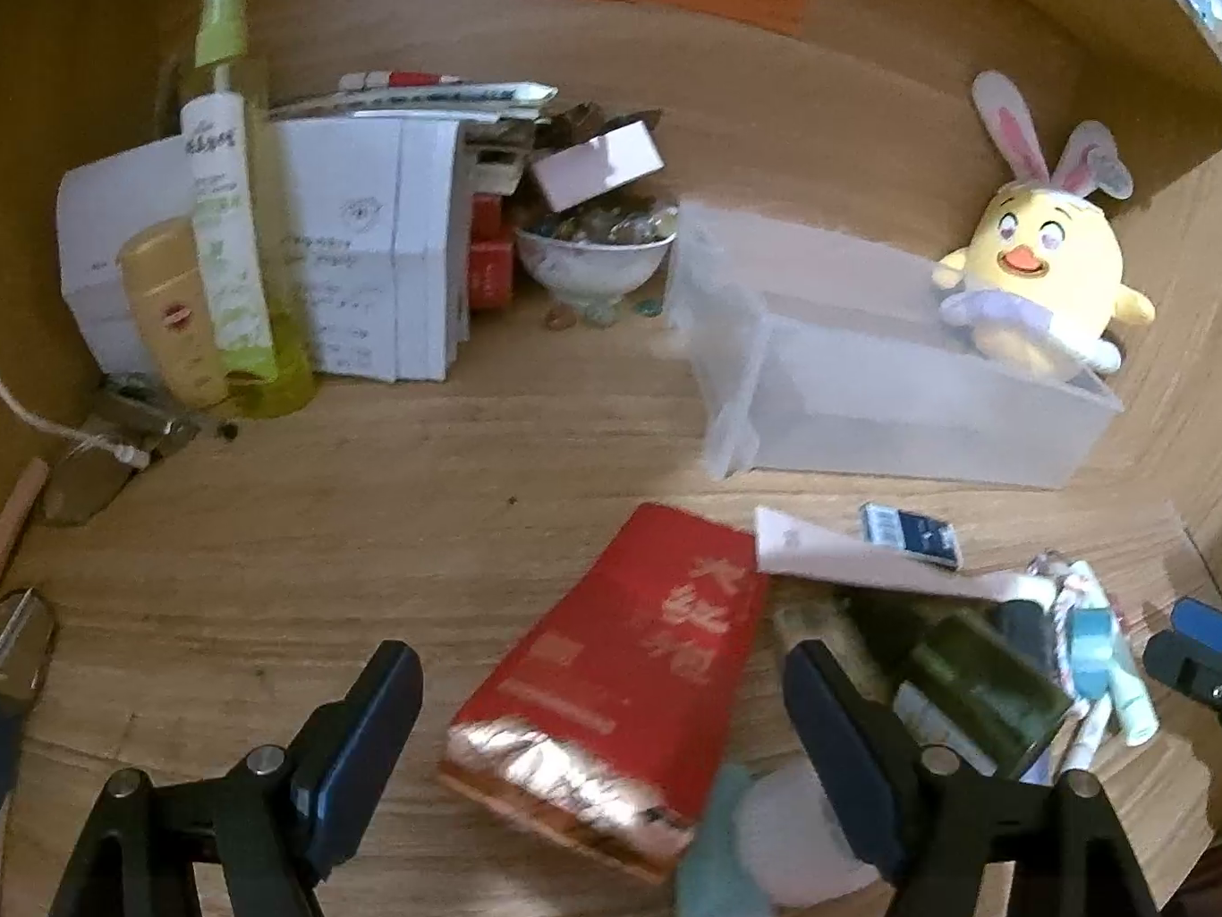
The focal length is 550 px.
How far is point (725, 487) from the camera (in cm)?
23.1
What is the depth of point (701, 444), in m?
0.250
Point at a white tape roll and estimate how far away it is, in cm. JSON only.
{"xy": [794, 851], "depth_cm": 9.9}
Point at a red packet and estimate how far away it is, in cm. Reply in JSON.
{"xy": [596, 734], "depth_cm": 10.6}
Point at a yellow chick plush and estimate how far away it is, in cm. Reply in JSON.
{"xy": [1043, 245], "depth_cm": 28.9}
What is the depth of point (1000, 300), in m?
0.313
